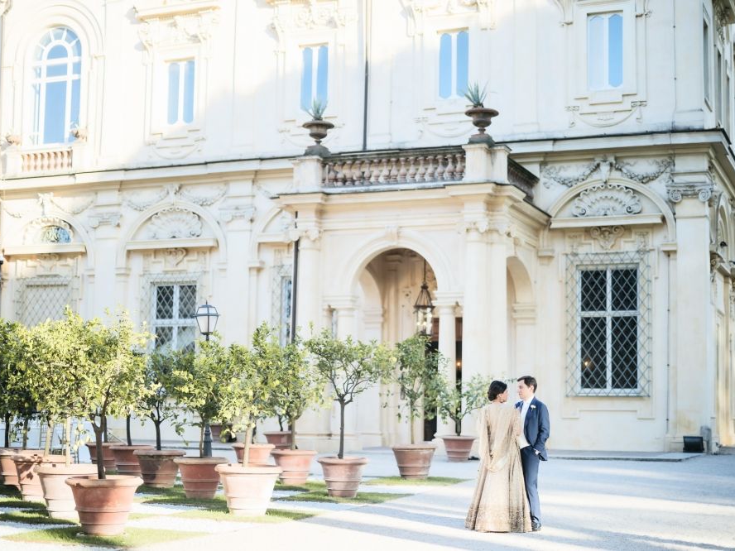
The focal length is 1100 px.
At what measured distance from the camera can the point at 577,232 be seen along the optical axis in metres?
22.3

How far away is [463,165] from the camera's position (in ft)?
66.8

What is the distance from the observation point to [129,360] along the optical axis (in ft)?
34.3

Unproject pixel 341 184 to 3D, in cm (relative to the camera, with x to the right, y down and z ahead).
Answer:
(-50, -175, 2135)

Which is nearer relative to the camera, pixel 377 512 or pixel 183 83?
pixel 377 512

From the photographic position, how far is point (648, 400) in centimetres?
2149

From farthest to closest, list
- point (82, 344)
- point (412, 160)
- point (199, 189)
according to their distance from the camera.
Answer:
point (199, 189)
point (412, 160)
point (82, 344)

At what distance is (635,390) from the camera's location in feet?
70.8

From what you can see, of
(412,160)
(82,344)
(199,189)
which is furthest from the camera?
(199,189)

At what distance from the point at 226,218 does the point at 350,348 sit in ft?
36.8

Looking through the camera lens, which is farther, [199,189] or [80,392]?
[199,189]

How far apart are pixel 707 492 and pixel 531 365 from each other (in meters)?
8.25

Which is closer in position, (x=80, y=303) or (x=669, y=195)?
(x=669, y=195)

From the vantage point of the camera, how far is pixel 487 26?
2320cm

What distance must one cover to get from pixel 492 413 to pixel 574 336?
39.2ft

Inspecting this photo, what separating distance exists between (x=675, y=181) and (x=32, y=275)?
50.2 ft

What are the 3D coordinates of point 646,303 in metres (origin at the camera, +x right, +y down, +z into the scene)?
(5.49, 0.55, 21.73)

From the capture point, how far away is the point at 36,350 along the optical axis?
10858 millimetres

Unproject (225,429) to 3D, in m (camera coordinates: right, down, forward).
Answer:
(-1.49, 1.62, 11.63)

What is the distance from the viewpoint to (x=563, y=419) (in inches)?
868

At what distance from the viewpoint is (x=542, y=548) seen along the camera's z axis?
9.54 metres

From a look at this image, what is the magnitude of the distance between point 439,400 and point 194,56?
11645 mm

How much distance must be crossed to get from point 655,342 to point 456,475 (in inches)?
270
